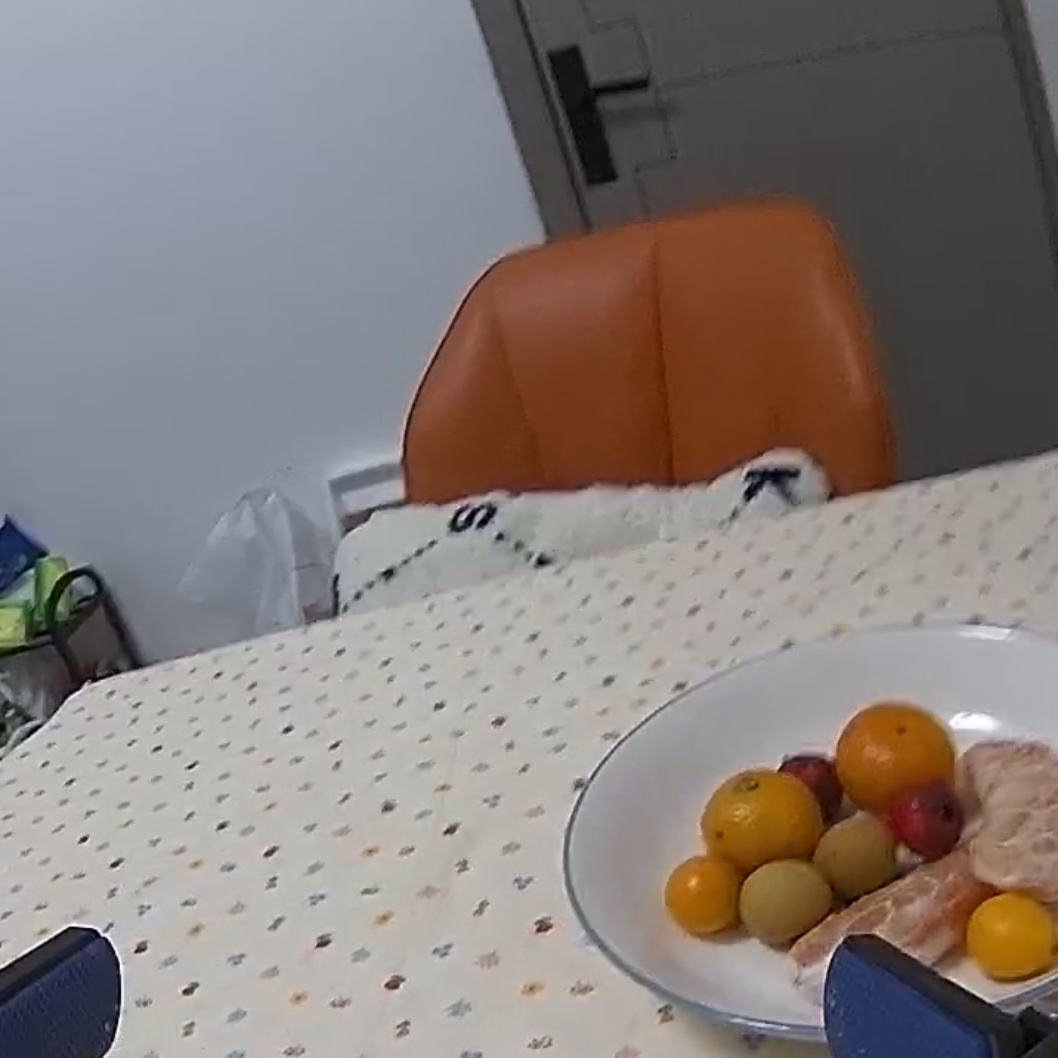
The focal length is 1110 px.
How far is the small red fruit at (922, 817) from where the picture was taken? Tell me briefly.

Maybe 0.320m.

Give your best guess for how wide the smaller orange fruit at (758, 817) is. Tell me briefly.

Just about 0.040m.

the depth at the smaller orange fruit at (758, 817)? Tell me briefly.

About 0.343m from the camera.

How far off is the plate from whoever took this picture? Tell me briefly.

0.374m.

